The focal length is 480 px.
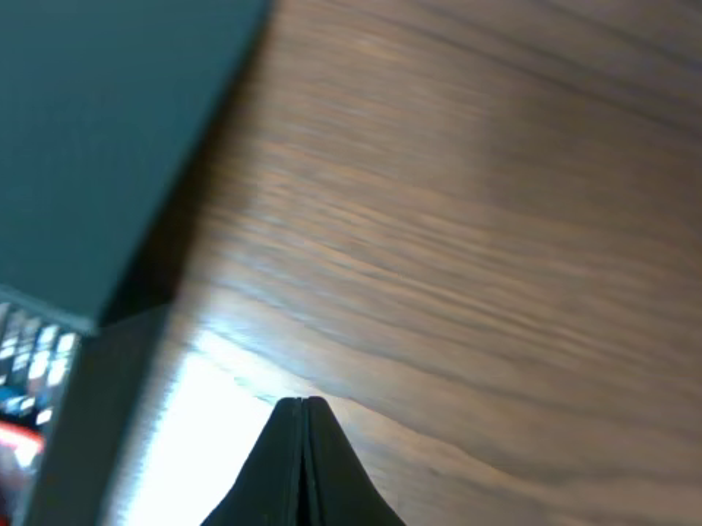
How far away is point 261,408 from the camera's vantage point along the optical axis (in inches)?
9.43

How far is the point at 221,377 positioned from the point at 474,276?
136 mm

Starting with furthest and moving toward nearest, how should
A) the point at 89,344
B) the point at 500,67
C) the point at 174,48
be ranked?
the point at 500,67
the point at 174,48
the point at 89,344

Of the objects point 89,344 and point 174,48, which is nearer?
point 89,344

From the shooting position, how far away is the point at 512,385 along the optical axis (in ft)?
0.781

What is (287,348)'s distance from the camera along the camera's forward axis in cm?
23.7

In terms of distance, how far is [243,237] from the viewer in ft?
0.764

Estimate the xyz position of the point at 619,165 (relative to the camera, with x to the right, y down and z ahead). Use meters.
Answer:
(0.122, -0.045, 0.230)

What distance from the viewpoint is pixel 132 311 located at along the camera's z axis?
0.618 feet

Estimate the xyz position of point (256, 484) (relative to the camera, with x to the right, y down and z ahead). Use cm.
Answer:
(-1.2, 2.9, 6.1)

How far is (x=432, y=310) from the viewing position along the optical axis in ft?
0.772

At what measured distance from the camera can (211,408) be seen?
24.0cm

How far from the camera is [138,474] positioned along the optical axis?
243 mm

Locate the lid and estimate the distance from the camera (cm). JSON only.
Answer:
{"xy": [10, 132], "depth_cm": 17.2}

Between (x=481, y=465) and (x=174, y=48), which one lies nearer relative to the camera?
(x=174, y=48)

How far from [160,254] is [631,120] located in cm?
23.2

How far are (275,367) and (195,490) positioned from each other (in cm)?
8.1

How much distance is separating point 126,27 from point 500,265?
7.96 inches
